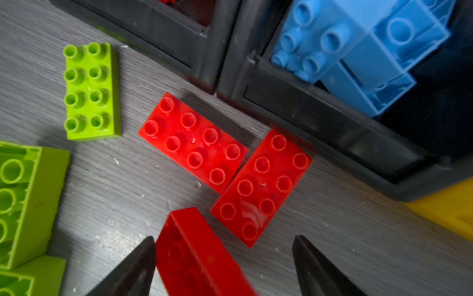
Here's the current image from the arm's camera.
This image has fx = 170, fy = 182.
Question: to point at the small red studded plastic brick located at <252, 199> how must the gripper move in left right and up down
Answer: right by 0.6 inches; up by 0.7 inches

Question: The red block located at <176, 130>, left or right of the fingertips, and how much?
(a) left by 1.2 inches
(b) right by 1.2 inches
Answer: (a)

Question: Need depth of the small red studded plastic brick located at <252, 199> from the camera.
(a) 11.7 inches
(b) 8.1 inches
(c) 5.6 inches
(d) 3.9 inches
Answer: (d)

